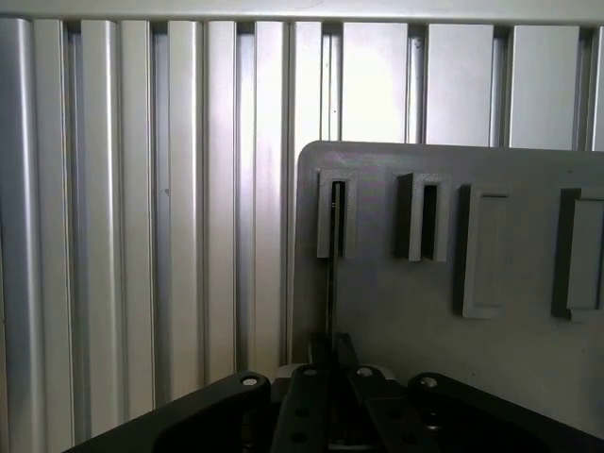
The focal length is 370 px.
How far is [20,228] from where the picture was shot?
176 millimetres

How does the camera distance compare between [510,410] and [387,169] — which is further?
[387,169]

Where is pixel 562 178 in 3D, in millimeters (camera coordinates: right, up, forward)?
(118, 23, 166)

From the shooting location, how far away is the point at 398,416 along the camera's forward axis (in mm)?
83

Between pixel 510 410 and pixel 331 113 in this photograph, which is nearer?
pixel 510 410

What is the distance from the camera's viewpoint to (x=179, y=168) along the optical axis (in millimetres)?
175

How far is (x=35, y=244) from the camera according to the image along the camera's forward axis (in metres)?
0.177

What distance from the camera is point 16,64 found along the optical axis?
171 millimetres

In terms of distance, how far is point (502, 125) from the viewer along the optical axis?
0.174 meters

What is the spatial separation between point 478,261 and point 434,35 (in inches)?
4.16

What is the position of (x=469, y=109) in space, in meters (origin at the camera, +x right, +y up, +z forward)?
(0.078, 0.057, 0.172)

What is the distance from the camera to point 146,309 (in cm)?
17.9

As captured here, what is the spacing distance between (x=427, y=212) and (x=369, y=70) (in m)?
0.073

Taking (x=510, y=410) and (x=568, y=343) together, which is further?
(x=568, y=343)

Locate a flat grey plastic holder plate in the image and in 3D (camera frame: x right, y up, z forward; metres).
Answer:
(528, 377), at (0.106, -0.068, 0.171)

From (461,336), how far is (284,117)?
13.0cm

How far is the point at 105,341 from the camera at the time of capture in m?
0.179

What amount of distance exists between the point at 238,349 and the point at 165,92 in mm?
128
